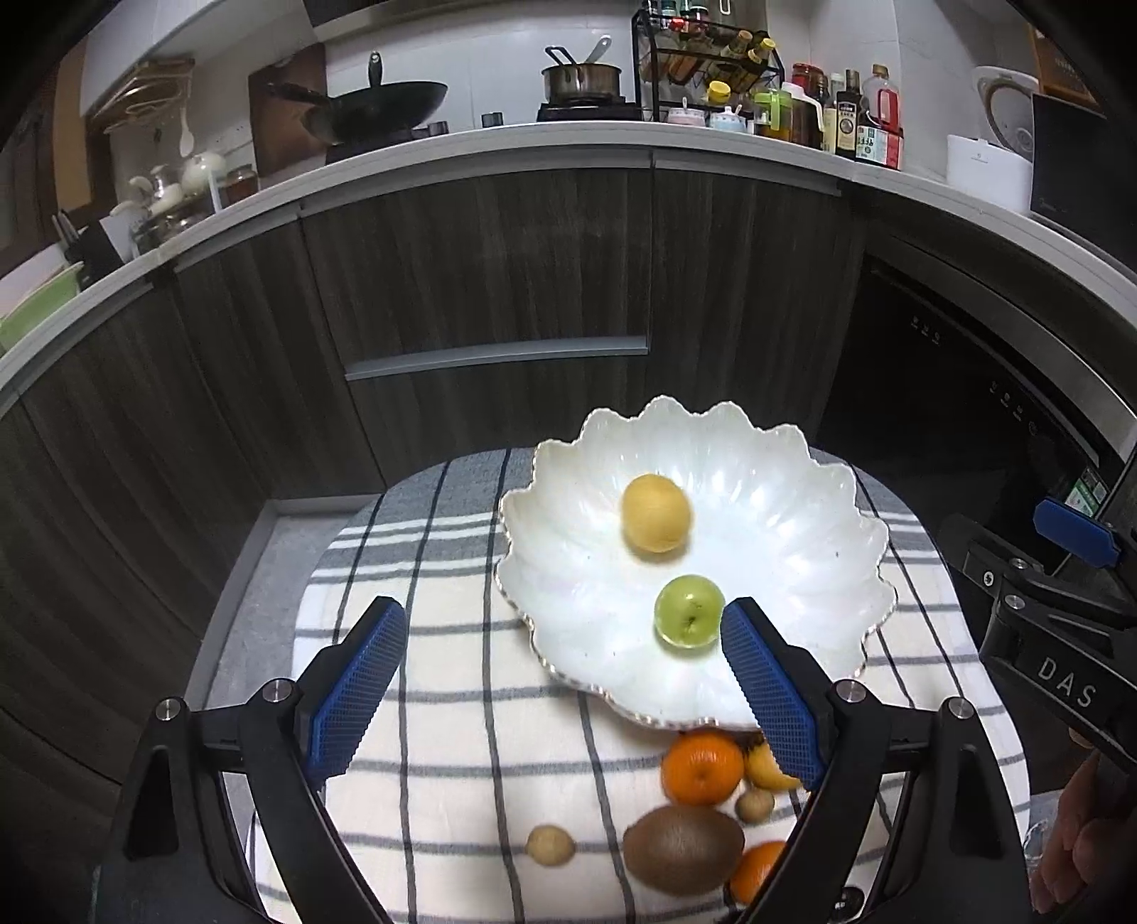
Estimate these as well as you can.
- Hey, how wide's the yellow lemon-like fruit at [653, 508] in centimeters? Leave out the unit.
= 5.1
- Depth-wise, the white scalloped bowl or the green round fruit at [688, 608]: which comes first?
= green round fruit
